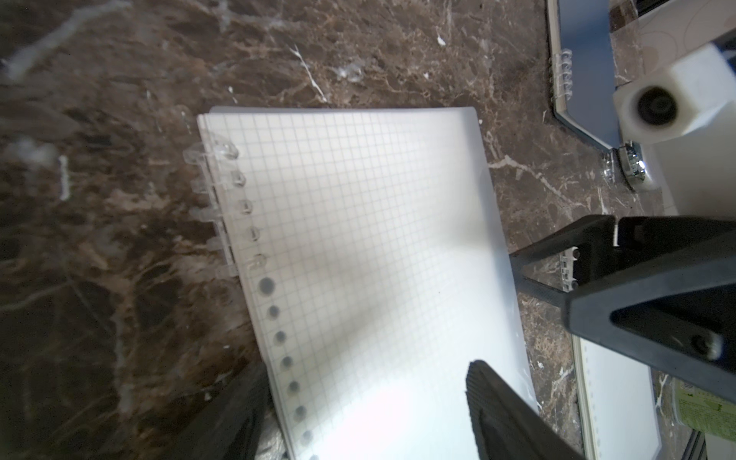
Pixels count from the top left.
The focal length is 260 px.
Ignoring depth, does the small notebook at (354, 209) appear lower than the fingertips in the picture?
no
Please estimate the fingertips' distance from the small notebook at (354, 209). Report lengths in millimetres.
66
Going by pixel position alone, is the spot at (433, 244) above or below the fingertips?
above
